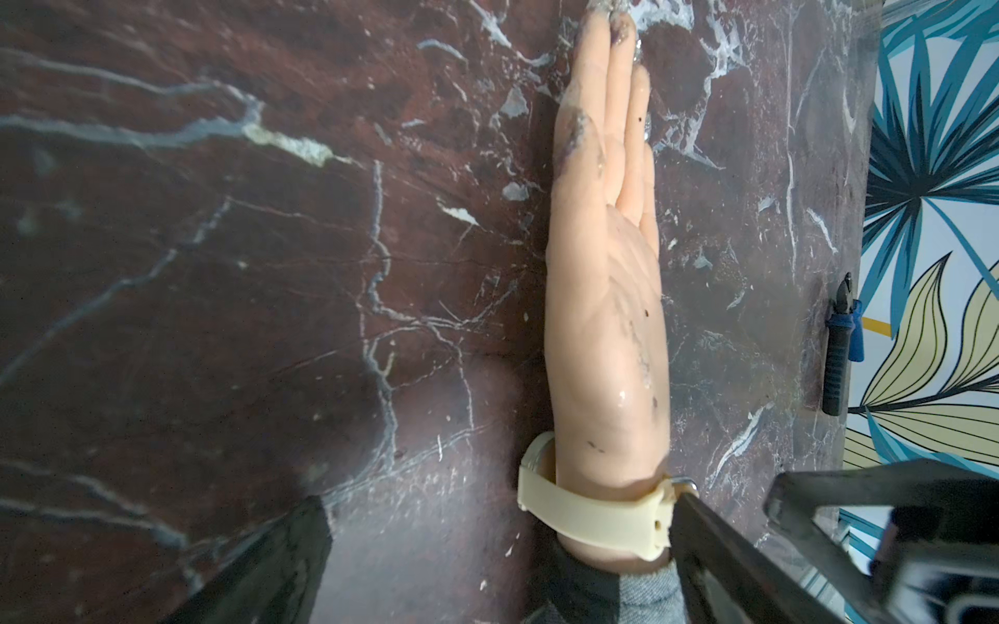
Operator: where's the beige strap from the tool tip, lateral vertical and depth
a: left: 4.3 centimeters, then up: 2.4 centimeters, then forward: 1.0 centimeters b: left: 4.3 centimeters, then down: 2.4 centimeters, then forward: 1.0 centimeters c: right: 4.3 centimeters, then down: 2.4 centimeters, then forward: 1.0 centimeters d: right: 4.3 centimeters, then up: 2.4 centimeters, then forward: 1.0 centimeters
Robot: c
